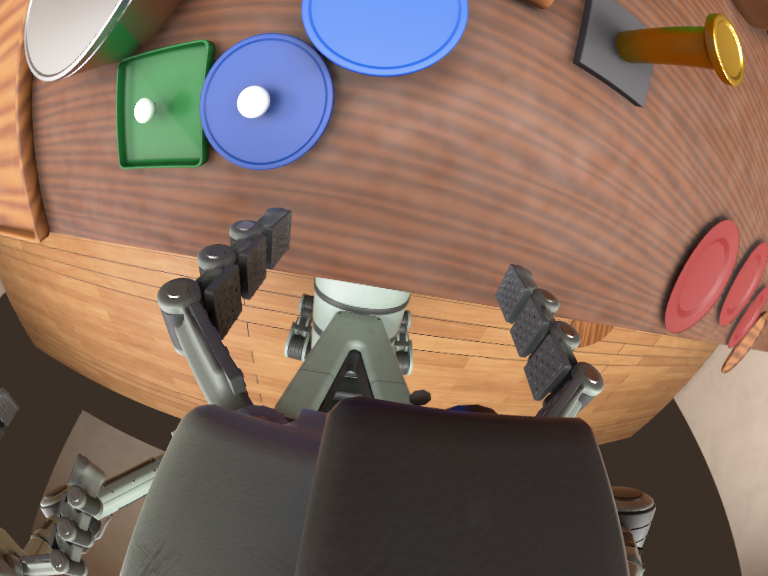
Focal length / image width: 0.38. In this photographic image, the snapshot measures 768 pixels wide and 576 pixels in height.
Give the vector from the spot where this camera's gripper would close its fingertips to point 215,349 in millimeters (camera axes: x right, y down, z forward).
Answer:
(-51, 33, -85)

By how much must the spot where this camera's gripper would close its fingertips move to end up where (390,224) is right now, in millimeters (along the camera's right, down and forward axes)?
(-2, -47, 142)

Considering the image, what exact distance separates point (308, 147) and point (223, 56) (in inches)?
4.83

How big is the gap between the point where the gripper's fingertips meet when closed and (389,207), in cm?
14.5

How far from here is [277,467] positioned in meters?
0.034

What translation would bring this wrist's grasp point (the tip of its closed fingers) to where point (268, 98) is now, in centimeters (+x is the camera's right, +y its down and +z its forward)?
(-10.0, -13.2, 3.6)

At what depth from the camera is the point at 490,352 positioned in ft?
5.745

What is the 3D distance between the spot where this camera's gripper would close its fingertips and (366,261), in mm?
169

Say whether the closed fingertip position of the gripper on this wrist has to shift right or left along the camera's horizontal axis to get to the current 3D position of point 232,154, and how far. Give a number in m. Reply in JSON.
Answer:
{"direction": "left", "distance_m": 0.149}

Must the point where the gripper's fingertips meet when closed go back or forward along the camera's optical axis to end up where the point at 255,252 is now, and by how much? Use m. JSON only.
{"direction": "back", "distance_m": 0.042}

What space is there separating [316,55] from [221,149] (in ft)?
0.395

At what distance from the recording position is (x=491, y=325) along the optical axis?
1.615 metres

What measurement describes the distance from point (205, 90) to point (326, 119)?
0.121m

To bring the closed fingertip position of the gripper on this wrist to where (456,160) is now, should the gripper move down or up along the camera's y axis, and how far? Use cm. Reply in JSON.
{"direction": "up", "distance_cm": 10.2}

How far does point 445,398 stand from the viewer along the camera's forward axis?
2.042 meters

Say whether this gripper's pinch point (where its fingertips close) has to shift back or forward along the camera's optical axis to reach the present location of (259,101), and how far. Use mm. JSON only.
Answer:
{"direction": "forward", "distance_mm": 33}

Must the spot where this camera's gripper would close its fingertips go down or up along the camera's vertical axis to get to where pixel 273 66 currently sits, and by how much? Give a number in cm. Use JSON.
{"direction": "up", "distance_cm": 16.8}

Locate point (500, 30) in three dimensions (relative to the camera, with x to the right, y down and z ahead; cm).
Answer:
(10.4, -23.0, 17.3)

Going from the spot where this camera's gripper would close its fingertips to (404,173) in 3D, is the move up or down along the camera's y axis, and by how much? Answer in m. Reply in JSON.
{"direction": "up", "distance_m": 0.090}

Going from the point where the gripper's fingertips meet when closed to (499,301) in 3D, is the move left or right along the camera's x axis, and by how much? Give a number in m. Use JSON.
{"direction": "right", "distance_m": 0.055}
